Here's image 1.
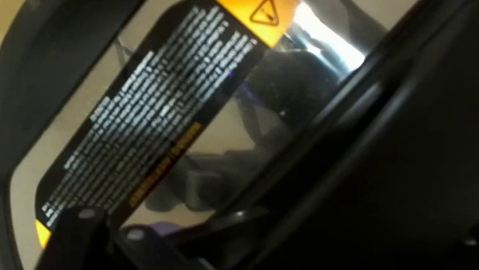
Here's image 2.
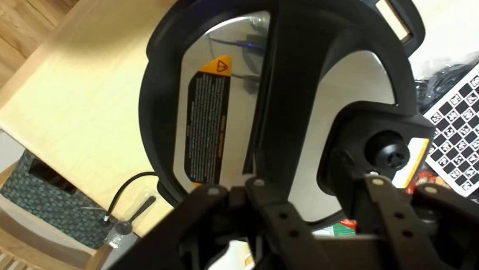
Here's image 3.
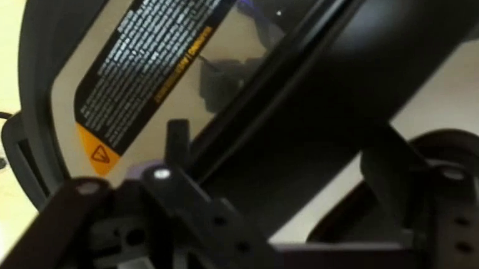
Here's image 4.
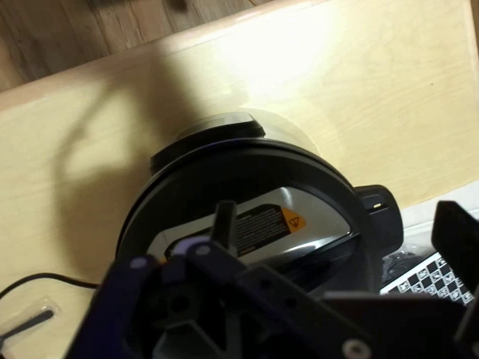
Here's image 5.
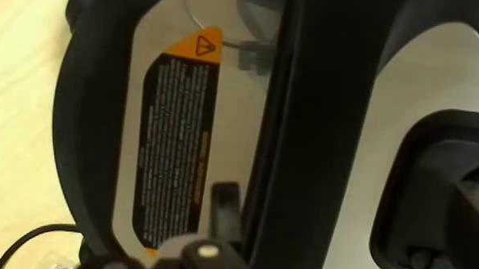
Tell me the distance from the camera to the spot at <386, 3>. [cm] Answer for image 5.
about 25.5cm
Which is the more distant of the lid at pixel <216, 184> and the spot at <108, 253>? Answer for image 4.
the spot at <108, 253>
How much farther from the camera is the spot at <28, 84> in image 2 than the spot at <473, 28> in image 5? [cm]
27.7cm
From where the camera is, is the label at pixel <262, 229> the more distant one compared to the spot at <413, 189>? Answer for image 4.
nope
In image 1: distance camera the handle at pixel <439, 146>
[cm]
about 11.6cm
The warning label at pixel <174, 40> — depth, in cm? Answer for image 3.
about 19.0cm
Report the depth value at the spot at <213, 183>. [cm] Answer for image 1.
about 16.0cm
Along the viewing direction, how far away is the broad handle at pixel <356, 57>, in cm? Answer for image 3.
about 14.9cm
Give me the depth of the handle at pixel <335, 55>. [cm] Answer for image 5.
about 25.3cm
